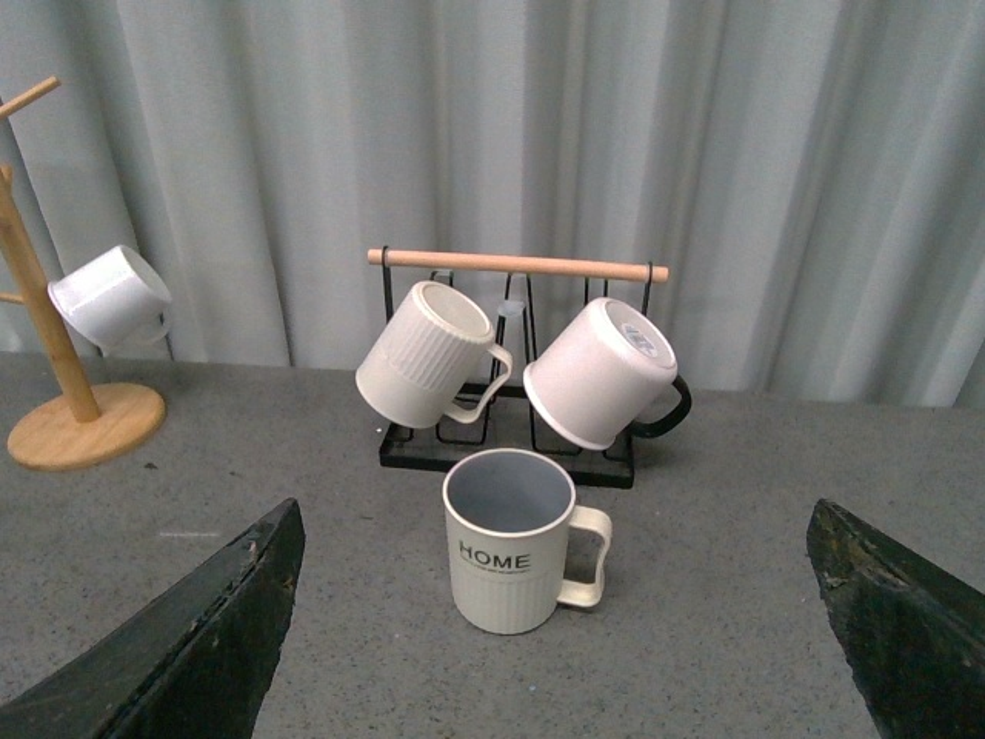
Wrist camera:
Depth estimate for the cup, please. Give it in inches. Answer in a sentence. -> Its depth is about 14.3 inches.
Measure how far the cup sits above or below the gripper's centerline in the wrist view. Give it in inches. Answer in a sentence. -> Nudge it 8.1 inches down.
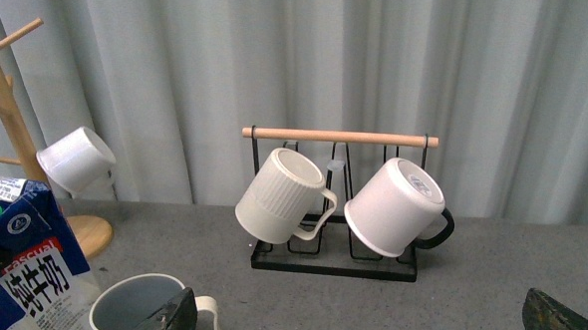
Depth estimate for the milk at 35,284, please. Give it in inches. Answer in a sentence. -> Its depth is about 12.1 inches.
